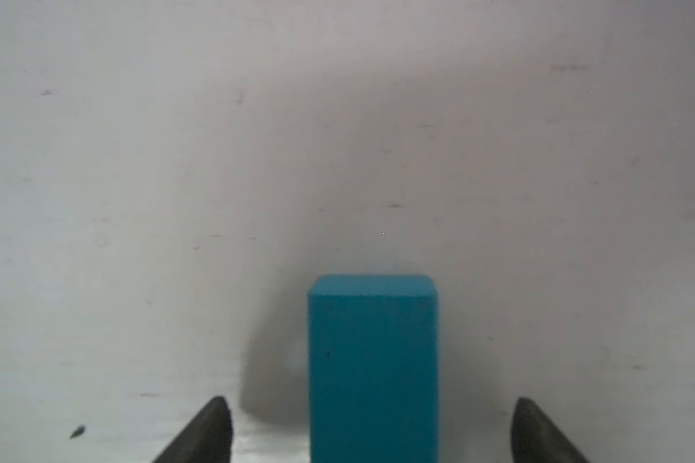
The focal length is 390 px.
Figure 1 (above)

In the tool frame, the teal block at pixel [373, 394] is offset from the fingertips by 0.2 cm to the right, 1.3 cm up and 0.3 cm back.
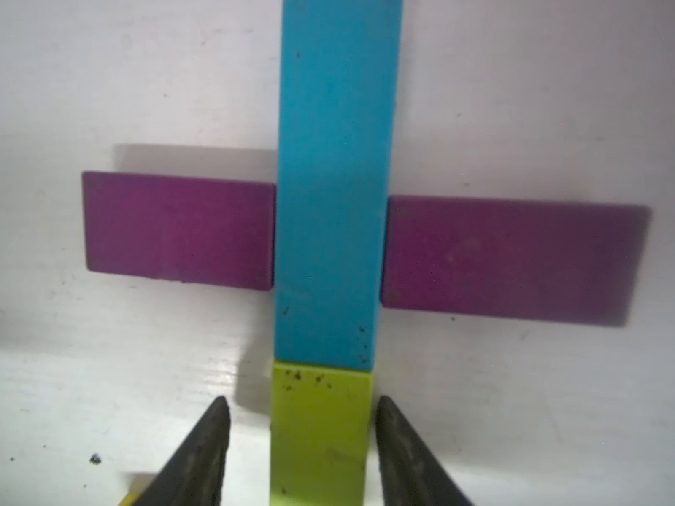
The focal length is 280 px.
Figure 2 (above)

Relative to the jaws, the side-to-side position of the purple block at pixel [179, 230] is 3.2 cm to the left.
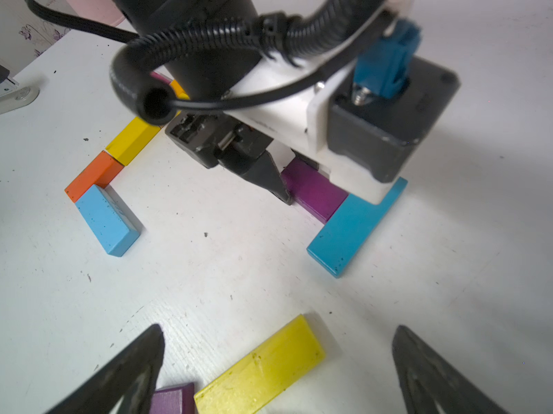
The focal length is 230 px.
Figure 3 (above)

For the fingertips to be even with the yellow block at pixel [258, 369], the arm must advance 3.1 cm.
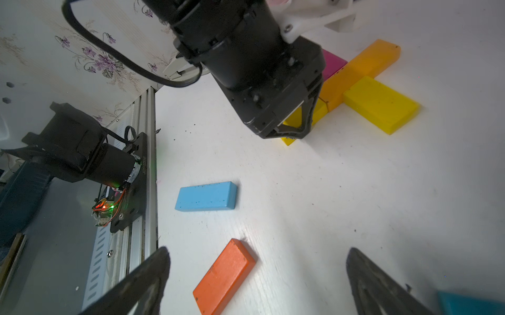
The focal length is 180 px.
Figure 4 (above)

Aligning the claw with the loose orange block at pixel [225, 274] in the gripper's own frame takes 2.7 cm to the left and 7.7 cm down.
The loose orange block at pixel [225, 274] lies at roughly 16.4 cm from the camera.
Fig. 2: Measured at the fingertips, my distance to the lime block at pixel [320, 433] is 1.8 cm.
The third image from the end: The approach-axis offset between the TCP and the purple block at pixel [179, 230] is 0.7 cm.
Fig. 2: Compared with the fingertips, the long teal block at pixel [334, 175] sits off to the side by 0.9 cm to the right.
